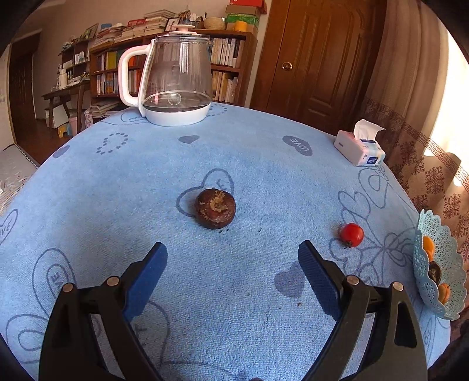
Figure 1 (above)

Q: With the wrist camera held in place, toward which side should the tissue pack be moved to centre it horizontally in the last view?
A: left
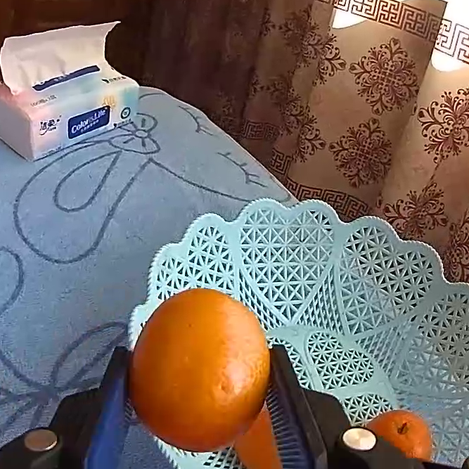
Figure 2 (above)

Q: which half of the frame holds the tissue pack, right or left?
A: left
